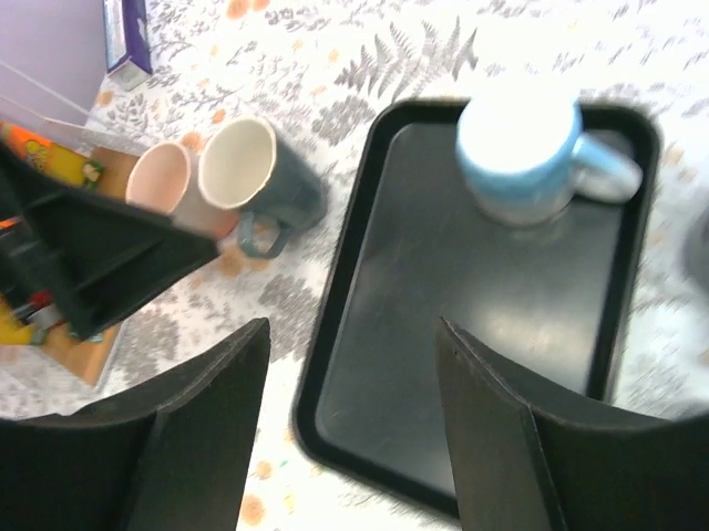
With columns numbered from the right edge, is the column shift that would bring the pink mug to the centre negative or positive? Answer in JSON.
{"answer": "negative"}
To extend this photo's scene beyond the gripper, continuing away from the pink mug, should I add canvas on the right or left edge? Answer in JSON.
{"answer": "right"}
